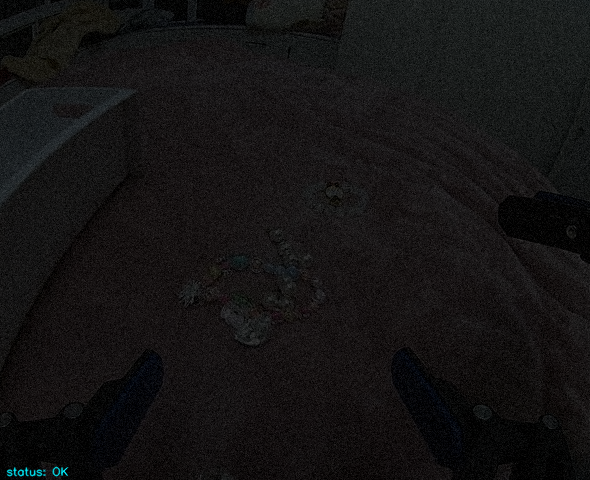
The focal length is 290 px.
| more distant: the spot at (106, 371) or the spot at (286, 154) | The spot at (286, 154). |
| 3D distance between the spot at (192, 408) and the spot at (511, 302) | 11.6 inches. |
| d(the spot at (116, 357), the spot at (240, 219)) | 5.9 inches. |
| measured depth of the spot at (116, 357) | 5.7 inches. |
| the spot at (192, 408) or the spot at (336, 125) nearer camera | The spot at (192, 408). |
